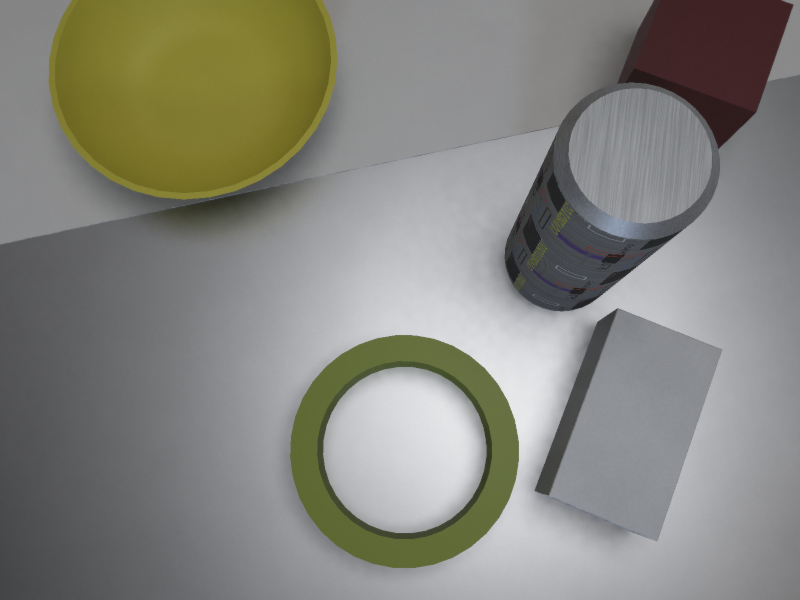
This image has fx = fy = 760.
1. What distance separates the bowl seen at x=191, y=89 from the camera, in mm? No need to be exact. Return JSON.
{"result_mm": 385}
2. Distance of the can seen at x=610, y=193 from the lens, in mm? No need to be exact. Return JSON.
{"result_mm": 237}
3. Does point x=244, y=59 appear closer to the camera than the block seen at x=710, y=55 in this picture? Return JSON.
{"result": false}
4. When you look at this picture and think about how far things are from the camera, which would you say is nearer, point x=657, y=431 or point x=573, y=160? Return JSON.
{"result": "point x=573, y=160"}
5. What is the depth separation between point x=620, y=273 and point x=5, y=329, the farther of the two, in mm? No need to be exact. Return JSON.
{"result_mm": 78}
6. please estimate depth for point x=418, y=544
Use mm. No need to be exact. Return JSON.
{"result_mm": 323}
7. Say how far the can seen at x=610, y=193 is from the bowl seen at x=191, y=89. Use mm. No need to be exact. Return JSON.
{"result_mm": 238}
